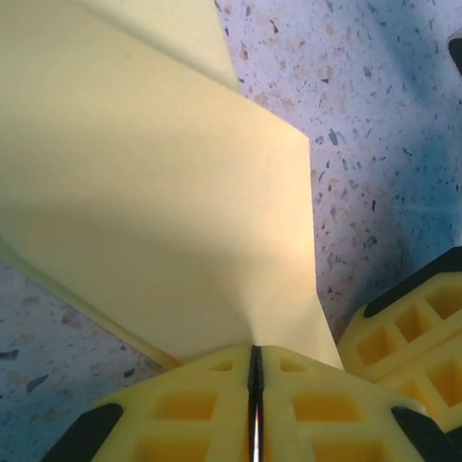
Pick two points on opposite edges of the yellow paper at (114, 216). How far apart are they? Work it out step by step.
Actual size ≈ 5.2 cm
Edge pixels: (66, 299), (200, 74)
Size in the image = √((200 - 66)² + (299 - 74)²) = 262 px
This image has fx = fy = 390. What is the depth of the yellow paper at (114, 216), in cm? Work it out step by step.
Distance from the camera = focal length · actual size / size in the image = 390 · 5.2 / 262 = 7.7 cm
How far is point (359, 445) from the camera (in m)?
0.057
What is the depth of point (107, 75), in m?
0.069
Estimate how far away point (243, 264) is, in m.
0.091
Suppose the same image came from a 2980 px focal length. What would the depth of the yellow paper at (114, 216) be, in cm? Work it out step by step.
Distance from the camera = focal length · actual size / size in the image = 2980 · 5.2 / 262 = 59.1 cm
